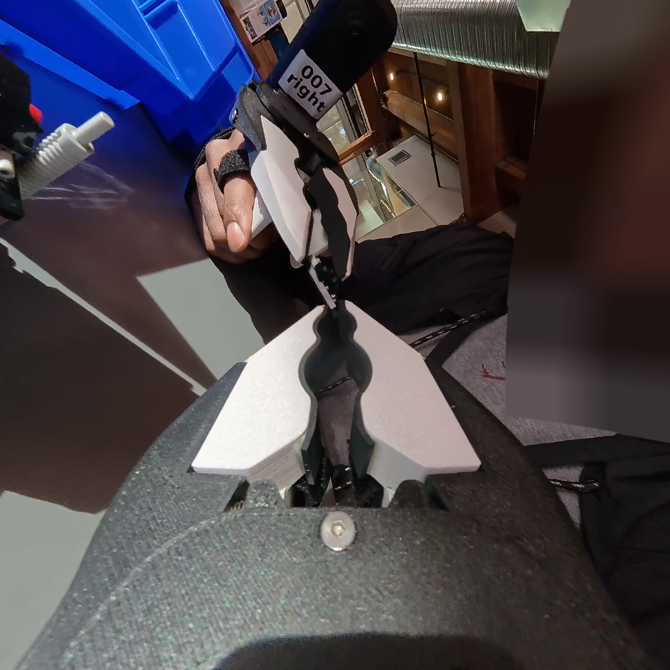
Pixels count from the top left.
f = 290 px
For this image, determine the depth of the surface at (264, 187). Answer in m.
0.152 metres
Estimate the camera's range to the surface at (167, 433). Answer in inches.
2.8 inches
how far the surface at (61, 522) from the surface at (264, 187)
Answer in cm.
15.4 centimetres
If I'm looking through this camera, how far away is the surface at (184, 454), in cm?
6.7 centimetres
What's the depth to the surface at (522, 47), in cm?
188.6 centimetres
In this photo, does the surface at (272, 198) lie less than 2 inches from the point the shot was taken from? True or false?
false
